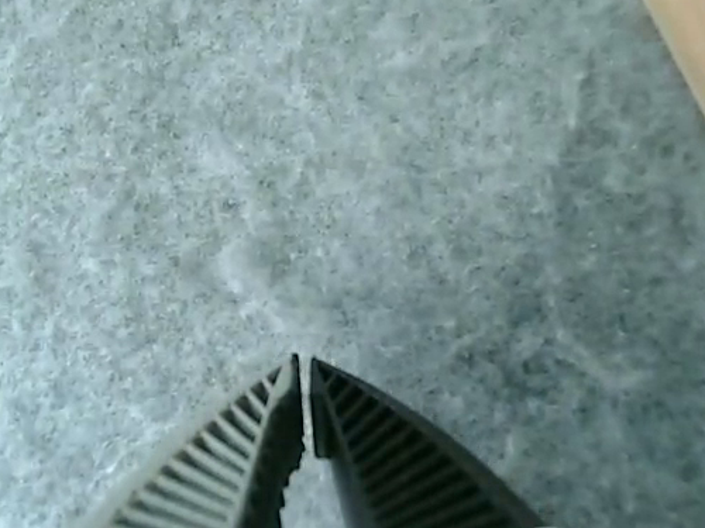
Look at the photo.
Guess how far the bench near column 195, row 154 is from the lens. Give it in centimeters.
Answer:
Approximately 17.4 cm
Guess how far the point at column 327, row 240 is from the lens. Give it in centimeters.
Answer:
Approximately 15.7 cm
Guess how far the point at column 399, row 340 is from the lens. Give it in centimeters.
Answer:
Approximately 14.7 cm
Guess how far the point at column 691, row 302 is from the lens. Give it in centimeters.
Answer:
Approximately 12.8 cm
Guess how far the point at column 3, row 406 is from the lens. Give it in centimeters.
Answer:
Approximately 18.3 cm
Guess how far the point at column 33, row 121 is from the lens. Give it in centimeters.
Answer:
Approximately 19.6 cm
